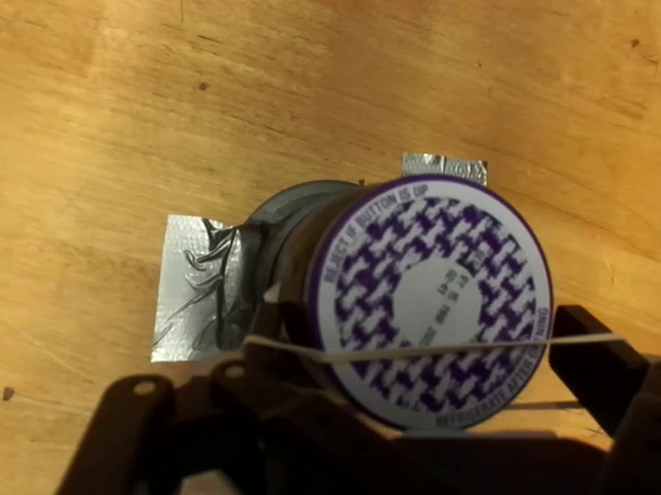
Would you say the point at pixel (x=431, y=300) is behind the spot at (x=589, y=56), depth-wise, from the camera's view? Reply YES or NO. -> NO
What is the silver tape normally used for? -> It is used to stick or hold things in place.
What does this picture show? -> A jar with a purple and white patterned lid stands on a wooden surface, with silver tape nearby and dark gripper parts at the bottom of the view.
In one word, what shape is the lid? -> Round
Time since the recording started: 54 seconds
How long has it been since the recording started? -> 54 seconds
